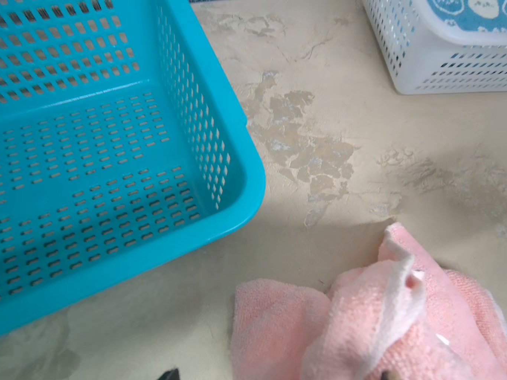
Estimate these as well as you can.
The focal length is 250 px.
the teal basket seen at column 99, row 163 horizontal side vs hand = left
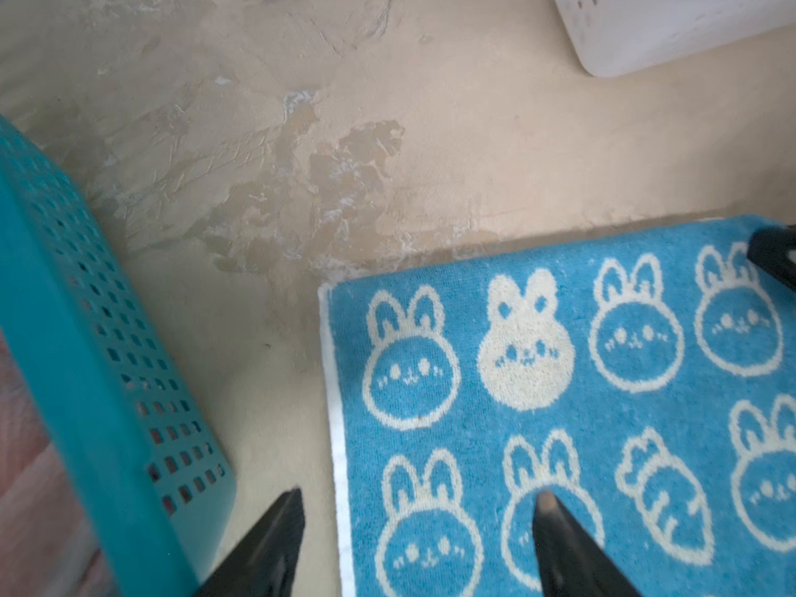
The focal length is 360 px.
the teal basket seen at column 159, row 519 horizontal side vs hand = left
